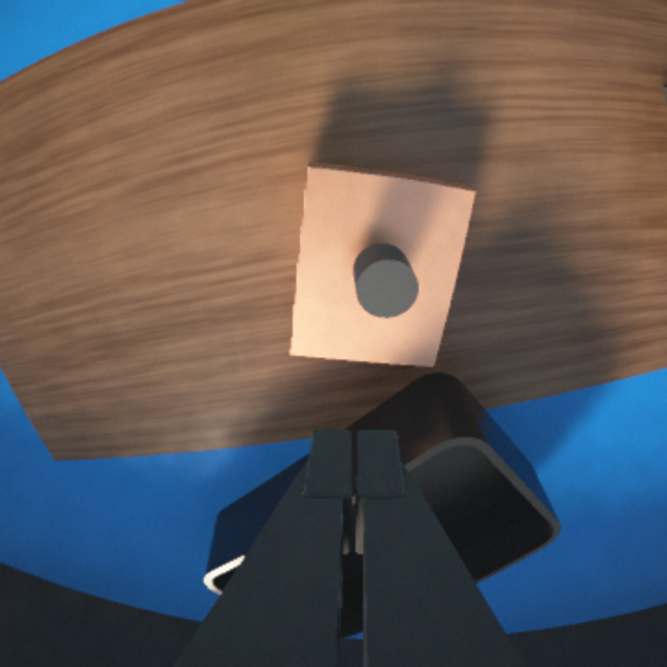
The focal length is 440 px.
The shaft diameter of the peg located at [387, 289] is 2.9cm.
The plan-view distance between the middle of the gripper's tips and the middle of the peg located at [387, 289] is 2.2cm.
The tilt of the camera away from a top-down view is 28 deg.
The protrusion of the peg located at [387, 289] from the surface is 2.6cm.
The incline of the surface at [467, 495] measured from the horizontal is 0 deg.
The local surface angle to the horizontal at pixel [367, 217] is 0 deg.
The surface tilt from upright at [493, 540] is 0 deg.
